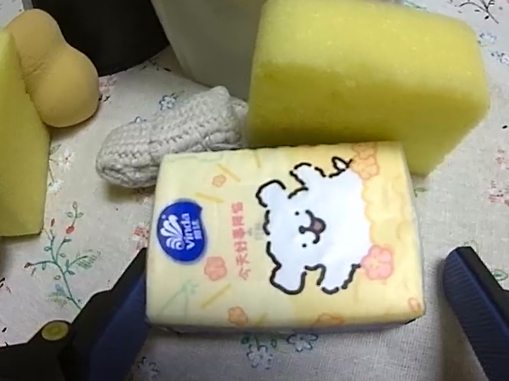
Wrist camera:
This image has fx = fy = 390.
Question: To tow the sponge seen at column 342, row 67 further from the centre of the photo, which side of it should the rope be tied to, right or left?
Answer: right

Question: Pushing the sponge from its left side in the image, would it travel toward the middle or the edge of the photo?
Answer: the edge

